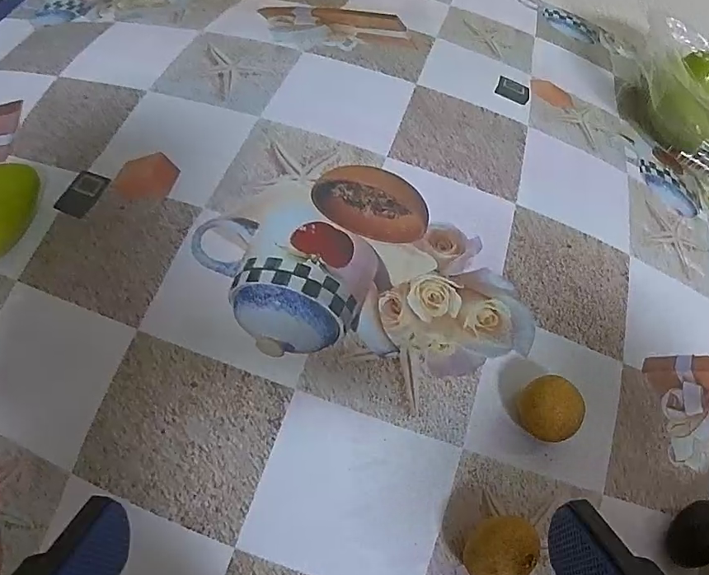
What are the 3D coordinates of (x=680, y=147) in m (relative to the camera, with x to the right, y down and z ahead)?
(0.220, -0.102, 0.283)

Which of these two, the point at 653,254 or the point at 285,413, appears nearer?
the point at 285,413

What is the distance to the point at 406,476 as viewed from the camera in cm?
17.2

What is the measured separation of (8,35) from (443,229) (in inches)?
13.07

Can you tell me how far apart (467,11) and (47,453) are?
377 millimetres

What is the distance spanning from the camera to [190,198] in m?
0.216

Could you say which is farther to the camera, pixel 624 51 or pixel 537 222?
pixel 624 51

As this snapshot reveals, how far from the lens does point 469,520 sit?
0.167m

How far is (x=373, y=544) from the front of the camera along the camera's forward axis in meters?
0.158

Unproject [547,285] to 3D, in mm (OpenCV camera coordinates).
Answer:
(88, -3, 220)

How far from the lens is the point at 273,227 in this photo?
0.213 metres

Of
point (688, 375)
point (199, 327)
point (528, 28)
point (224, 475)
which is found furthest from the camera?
point (528, 28)

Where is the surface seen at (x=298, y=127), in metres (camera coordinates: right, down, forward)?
(-0.027, -0.081, 0.244)

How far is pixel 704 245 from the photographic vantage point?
25.3 cm

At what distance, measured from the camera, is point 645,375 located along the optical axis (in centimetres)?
20.5

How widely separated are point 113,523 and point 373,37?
296 millimetres

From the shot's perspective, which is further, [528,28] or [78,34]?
[528,28]

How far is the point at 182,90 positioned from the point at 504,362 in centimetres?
21.2

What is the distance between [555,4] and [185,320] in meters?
0.398

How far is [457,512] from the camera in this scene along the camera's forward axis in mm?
168

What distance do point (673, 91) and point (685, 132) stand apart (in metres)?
0.028

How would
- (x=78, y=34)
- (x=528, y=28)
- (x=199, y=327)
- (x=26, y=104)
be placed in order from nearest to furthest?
(x=199, y=327)
(x=26, y=104)
(x=78, y=34)
(x=528, y=28)

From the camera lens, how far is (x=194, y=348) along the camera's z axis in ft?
0.604
